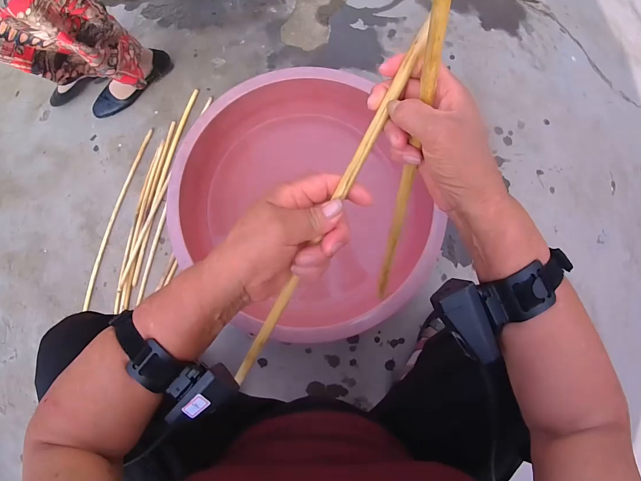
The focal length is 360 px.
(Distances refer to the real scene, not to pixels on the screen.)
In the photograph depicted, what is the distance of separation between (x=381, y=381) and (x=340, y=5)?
93.3 centimetres

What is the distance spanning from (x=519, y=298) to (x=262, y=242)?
0.612ft

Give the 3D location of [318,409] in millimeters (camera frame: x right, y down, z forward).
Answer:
(-2, 209, 406)

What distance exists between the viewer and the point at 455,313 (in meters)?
0.241

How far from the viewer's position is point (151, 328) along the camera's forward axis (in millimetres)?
240

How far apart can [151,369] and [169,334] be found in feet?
0.106

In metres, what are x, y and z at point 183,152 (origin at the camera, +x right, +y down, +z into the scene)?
(-0.247, -0.159, 0.596)

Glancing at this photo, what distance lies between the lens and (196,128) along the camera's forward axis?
23.70 inches

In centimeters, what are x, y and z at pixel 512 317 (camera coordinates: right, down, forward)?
(14.2, 5.6, 23.1)

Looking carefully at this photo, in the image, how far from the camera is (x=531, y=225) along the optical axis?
222 mm

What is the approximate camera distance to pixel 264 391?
0.696 m

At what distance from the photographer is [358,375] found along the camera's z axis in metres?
0.696

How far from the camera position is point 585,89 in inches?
31.30

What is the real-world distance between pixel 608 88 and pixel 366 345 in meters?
1.108

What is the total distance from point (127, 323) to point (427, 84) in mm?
282

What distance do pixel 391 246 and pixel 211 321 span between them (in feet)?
0.660

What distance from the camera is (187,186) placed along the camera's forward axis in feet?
1.999

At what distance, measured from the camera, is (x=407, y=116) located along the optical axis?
22.1 centimetres
